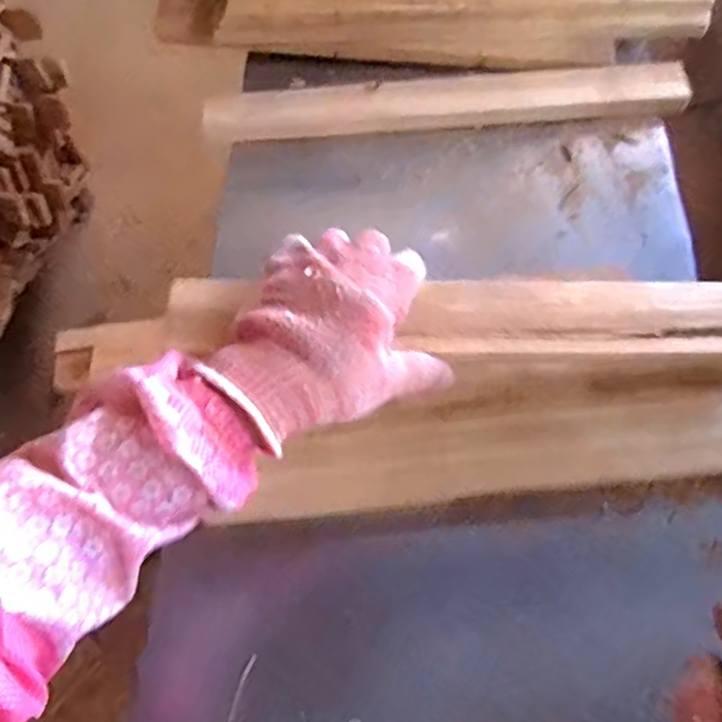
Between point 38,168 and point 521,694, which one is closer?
point 521,694

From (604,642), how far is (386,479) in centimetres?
18.8

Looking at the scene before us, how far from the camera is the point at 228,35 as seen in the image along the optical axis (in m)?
0.718

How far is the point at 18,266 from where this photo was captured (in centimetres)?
152.2

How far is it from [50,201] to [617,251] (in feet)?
4.325

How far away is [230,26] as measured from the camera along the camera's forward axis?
0.713m

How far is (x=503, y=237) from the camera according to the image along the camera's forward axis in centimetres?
64.5

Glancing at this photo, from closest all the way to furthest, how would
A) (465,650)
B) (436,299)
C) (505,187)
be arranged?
(436,299) < (465,650) < (505,187)

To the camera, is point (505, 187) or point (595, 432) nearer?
point (595, 432)

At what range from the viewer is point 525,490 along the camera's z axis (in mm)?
520

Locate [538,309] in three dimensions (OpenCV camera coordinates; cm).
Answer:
(11.1, -3.2, 43.3)

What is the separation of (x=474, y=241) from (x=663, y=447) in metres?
0.246

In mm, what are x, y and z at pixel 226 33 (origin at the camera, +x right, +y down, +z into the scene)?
(-141, -342, 717)

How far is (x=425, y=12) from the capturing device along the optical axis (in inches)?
27.57

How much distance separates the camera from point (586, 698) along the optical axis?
1.525 feet

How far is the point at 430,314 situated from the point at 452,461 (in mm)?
145

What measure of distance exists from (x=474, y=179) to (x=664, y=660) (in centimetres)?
44.3

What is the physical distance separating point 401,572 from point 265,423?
200 millimetres

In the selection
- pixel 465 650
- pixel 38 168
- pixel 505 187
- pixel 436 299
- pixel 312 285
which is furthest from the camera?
pixel 38 168

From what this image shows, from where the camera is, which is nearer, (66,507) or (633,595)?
(66,507)

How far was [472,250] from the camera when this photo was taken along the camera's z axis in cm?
63.7

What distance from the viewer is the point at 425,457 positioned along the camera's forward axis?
0.521 metres

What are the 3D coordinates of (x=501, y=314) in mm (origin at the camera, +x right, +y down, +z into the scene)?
(87, -28, 430)
